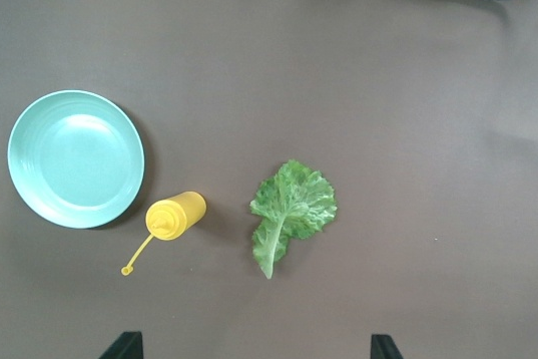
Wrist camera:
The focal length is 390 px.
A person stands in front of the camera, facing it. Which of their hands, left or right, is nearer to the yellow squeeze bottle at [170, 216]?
right
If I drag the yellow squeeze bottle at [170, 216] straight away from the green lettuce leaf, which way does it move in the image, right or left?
left
